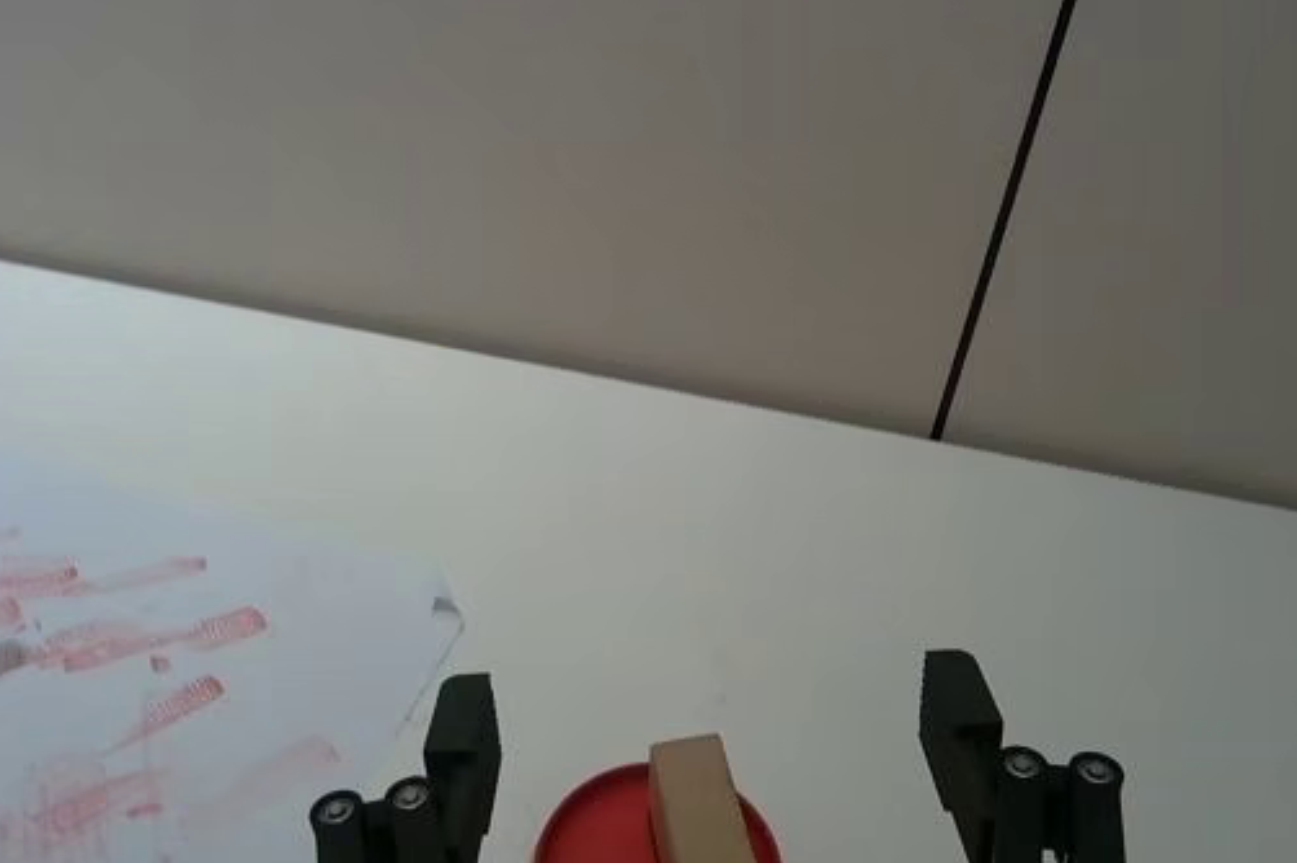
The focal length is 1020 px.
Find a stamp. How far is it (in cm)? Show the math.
Location: (691, 822)
Edge pixels: (656, 833), (741, 814)
Apparent size = √((741 − 656)² + (833 − 814)²) = 87 px
Real size ≈ 2.2 cm
Depth = focal length × real size / apparent size = 1020 × 2.2 / 87 = 25.8 cm
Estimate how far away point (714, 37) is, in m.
0.39
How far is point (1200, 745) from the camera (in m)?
0.33
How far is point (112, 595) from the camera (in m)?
0.31
